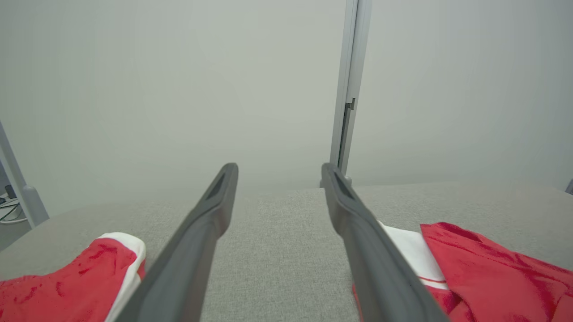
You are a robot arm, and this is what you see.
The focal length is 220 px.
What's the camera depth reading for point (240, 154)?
About 661 millimeters.
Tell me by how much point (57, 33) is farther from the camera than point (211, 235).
About 420 millimeters.
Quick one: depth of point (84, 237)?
About 303 millimeters.
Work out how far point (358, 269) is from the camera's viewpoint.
About 66 millimeters.
